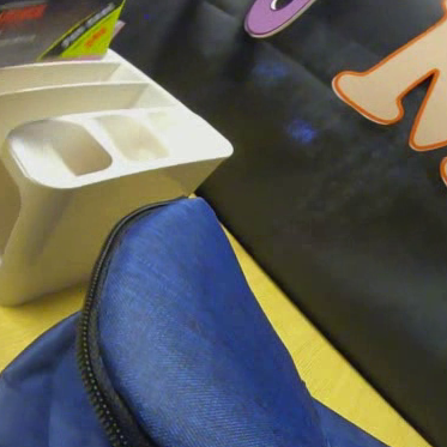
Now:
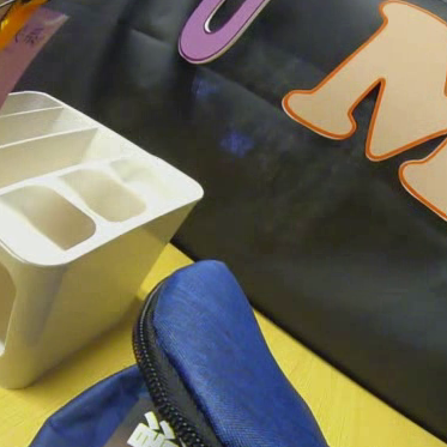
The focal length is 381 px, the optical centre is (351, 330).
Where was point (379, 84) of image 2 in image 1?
[432, 75]
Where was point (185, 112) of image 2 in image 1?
[240, 81]
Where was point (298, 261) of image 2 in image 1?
[327, 244]
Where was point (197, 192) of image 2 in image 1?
[225, 150]
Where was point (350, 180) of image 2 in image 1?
[390, 167]
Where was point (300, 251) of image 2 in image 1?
[330, 233]
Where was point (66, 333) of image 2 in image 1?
[64, 265]
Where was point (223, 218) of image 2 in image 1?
[261, 190]
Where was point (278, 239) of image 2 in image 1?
[311, 218]
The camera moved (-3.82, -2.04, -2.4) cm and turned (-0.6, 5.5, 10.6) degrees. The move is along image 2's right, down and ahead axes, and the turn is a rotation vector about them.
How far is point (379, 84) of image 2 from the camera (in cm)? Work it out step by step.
Match in image 1: (432, 75)
Lens distortion: too large to triangulate
Estimated depth ≈ 45.6 cm
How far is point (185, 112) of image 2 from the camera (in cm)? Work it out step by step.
Match in image 1: (240, 81)
Lens distortion: too large to triangulate
Estimated depth ≈ 51.4 cm
